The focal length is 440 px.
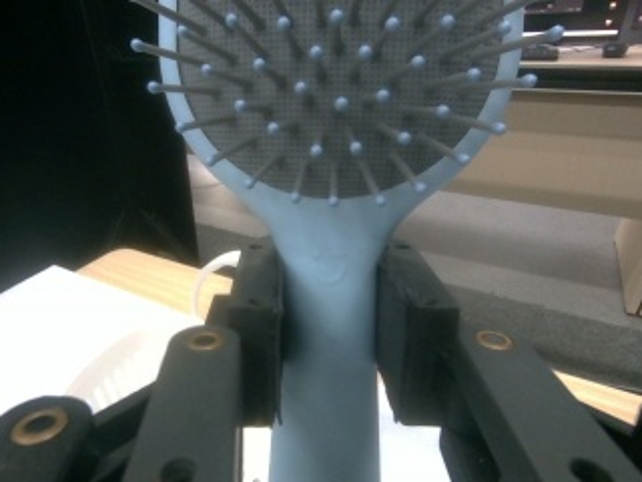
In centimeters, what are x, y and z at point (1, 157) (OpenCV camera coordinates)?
(-81.3, -21.2, 104.0)

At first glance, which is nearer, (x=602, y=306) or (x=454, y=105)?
(x=454, y=105)

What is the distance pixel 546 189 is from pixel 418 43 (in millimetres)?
1637

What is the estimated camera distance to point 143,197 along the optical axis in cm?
148.3

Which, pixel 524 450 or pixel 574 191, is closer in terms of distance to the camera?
pixel 524 450

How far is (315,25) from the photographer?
0.075 m

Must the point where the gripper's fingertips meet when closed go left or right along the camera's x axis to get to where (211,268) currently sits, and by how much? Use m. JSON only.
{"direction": "left", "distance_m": 0.058}

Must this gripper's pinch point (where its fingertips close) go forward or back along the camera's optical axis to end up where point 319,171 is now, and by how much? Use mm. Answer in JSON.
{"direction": "back", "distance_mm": 29}

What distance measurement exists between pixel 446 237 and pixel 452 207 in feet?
1.161

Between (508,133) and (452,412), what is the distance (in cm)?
159.4

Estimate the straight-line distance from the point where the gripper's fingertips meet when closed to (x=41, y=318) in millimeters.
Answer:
434

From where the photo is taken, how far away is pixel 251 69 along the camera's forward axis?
78 mm

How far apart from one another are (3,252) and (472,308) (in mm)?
1496

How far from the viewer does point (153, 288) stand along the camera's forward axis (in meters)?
0.502

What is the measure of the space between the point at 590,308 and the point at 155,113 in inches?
65.07

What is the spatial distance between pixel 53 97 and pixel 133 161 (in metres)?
0.323

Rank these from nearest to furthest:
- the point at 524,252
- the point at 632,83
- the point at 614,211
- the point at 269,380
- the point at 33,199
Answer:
1. the point at 269,380
2. the point at 632,83
3. the point at 33,199
4. the point at 614,211
5. the point at 524,252

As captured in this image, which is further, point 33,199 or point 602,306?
point 602,306

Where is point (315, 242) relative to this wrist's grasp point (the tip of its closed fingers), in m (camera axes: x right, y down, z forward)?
(-0.001, -0.006, -0.026)

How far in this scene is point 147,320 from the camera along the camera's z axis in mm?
427

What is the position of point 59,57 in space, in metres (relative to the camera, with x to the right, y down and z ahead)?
(-0.707, -0.497, 1.118)

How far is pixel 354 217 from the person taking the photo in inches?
3.38

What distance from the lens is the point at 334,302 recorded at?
3.52 inches

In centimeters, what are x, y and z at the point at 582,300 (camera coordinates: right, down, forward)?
(93.6, 21.3, 163.8)

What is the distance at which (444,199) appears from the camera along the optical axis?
2451mm

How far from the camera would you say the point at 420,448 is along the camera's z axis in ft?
0.997

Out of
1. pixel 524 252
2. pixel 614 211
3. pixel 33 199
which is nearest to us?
pixel 33 199
